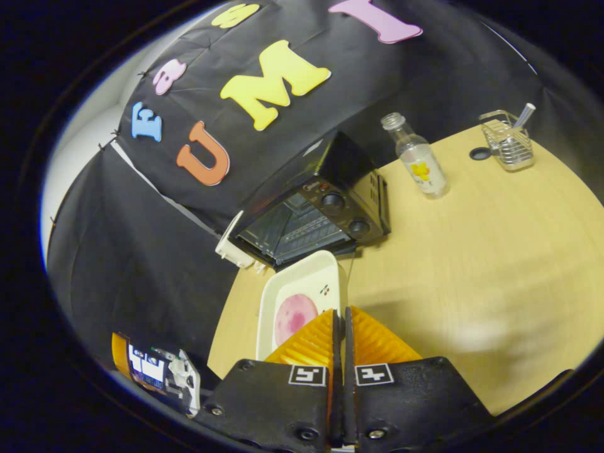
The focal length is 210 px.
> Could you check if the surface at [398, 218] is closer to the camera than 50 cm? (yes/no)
Yes.
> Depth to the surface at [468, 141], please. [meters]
0.336
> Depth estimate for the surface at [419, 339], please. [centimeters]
19.0
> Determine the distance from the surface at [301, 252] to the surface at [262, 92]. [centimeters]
61.1
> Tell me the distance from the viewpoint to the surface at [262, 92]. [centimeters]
54.1
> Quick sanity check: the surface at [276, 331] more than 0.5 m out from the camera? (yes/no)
No.
